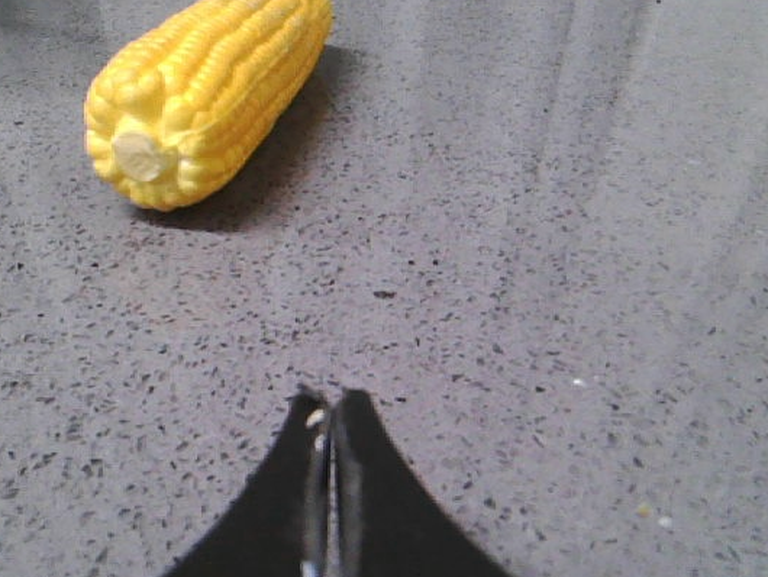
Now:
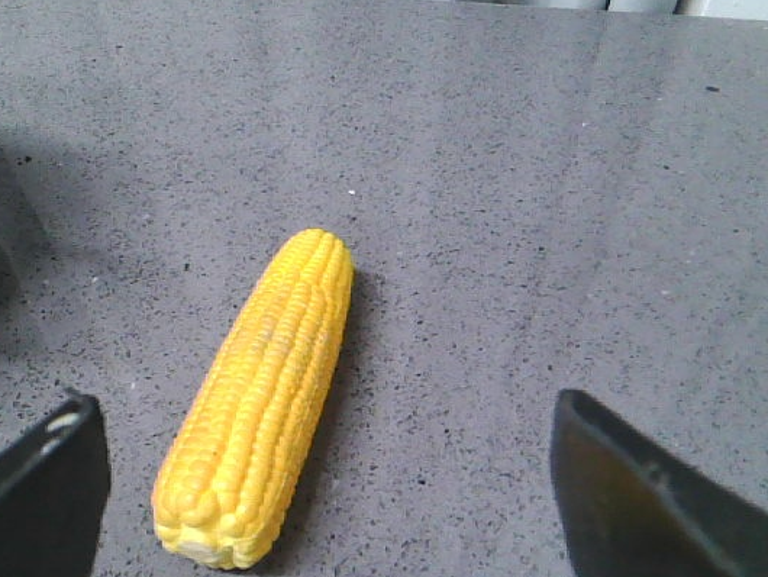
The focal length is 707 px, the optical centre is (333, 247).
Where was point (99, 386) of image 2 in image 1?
[38, 102]
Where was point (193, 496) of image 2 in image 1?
[134, 71]
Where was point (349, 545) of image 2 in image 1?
[317, 215]
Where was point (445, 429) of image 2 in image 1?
[429, 145]
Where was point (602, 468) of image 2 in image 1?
on the gripper
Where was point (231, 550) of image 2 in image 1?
[175, 154]
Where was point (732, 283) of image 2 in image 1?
[735, 68]
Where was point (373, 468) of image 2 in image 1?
[347, 166]
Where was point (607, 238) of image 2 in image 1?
[602, 38]
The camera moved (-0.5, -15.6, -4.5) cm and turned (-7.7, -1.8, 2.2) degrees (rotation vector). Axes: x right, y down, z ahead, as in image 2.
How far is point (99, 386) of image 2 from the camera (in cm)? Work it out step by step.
In image 1: (38, 102)
Lens distortion: small
Corrected for the turn = (38, 102) rotated by (7.7, 1.8, -2.2) degrees = (46, 14)
Parallax in y = 14 - 386 = -372 px
Pixels from centre = 14 - 247 = -233 px
Depth = (focal length · move down - pixels from centre · move ahead) / parallax = (707 · (-15.6) - (-233) · (-4.5)) / (-372) = (-11029.2 - 1048.5) / (-372) = -12077.7 / (-372) = 32.5 cm
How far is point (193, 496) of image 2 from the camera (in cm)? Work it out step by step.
In image 1: (134, 71)
Lens distortion: small
Corrected for the turn = (134, 71) rotated by (7.7, 1.8, -2.2) degrees = (141, -24)
Parallax in y = -24 - 496 = -520 px
Pixels from centre = -24 - 247 = -271 px
Depth = (focal length · move down - pixels from centre · move ahead) / parallax = (707 · (-15.6) - (-271) · (-4.5)) / (-520) = (-11029.2 - 1219.5) / (-520) = -12248.7 / (-520) = 23.6 cm
